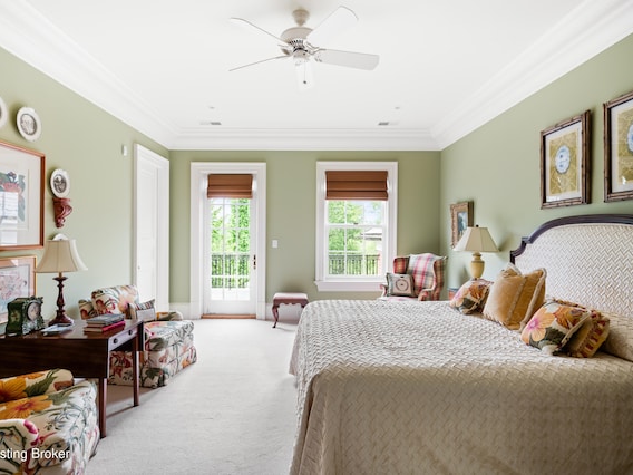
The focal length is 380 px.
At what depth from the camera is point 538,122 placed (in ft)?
11.1

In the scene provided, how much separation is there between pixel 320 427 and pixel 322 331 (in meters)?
0.86

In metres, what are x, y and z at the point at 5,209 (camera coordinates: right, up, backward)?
(-2.13, 0.19, -2.51)

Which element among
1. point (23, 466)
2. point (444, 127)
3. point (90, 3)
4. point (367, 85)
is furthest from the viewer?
point (444, 127)

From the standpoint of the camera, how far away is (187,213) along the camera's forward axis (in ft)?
18.7

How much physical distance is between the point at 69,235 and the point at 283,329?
2.93 meters

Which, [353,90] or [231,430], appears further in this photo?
[353,90]

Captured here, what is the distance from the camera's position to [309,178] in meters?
5.76

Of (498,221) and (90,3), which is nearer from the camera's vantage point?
(90,3)

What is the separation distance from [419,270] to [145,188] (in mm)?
3842

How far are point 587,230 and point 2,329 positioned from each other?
13.4 feet

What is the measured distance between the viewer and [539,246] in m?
3.20

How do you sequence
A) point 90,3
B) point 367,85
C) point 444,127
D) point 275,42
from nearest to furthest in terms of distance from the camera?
point 90,3, point 275,42, point 367,85, point 444,127

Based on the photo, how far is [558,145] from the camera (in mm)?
3075

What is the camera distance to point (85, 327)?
259 cm

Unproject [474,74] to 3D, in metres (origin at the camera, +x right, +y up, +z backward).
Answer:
(1.49, 1.55, -3.65)

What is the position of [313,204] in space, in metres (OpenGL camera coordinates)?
(-0.05, 0.50, -5.77)

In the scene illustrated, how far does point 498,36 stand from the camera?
2939 mm

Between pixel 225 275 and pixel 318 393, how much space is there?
14.5ft

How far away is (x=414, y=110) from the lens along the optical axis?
15.5 feet

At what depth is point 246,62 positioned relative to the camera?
132 inches

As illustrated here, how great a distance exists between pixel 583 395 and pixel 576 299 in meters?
1.12

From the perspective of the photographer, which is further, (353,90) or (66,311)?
(353,90)
